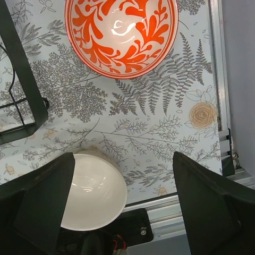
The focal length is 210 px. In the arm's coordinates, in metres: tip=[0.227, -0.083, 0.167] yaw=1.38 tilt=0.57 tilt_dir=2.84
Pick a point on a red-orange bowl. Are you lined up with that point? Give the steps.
Red-orange bowl: pixel (121, 29)
Spot straight below the gripper: (116, 110)
Gap right in the picture ≈ 0.005 m
Gap up in the picture ≈ 0.104 m
Picture right, in the arm's axes = (cos(yaw), sin(yaw)) = (cos(1.38), sin(1.38)) = (0.190, 0.982)
Picture up, in the arm's axes = (-sin(yaw), cos(yaw)) = (-0.982, 0.190)
Move = gap right × picture right + gap up × picture up = 0.005 × (0.190, 0.982) + 0.104 × (-0.982, 0.190) = (-0.101, 0.025) m
New position = tip + move = (0.227, -0.083) + (-0.101, 0.025) = (0.126, -0.058) m
Distance to move = √((-0.101)² + 0.025²) = 0.104 m
Lined up (within 0.02 m)? 0.104 ≥ 0.02, so no
